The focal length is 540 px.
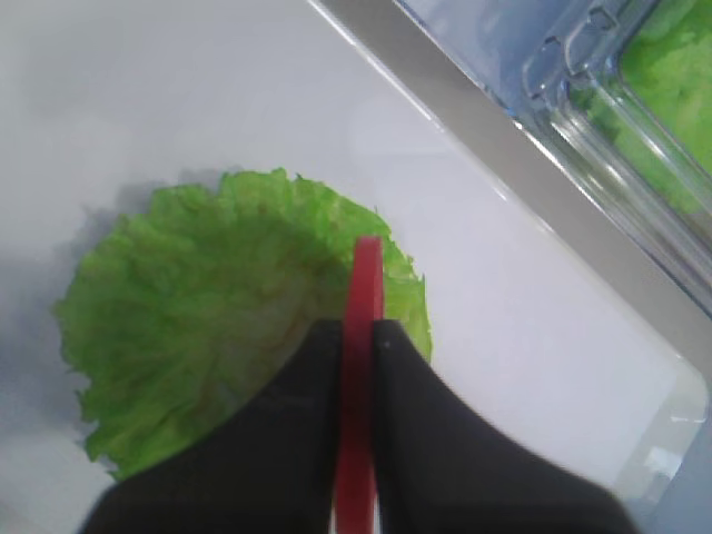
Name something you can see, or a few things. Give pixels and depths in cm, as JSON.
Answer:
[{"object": "ruffled green lettuce", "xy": [223, 334], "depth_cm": 17.8}, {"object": "thin red tomato slice", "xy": [362, 368], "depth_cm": 11.0}]

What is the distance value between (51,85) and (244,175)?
72mm

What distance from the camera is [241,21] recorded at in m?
0.204

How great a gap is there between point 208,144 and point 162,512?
165mm

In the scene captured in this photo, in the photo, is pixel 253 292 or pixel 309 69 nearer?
pixel 253 292

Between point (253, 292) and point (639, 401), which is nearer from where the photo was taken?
point (253, 292)

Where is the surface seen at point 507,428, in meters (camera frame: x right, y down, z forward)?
(0.063, 0.075, 0.230)

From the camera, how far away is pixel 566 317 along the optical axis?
0.789 feet

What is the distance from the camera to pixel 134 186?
0.190m

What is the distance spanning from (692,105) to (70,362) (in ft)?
0.798

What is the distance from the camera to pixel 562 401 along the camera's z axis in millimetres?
238

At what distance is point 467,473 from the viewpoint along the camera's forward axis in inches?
2.38

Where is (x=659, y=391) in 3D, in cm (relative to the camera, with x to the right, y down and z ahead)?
(13.8, 6.5, 25.3)

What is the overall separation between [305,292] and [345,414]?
8.3 cm

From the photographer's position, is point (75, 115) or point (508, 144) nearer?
point (75, 115)

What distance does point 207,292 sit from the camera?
17.7 cm

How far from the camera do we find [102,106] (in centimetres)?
18.8

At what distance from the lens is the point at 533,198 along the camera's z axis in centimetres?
23.3
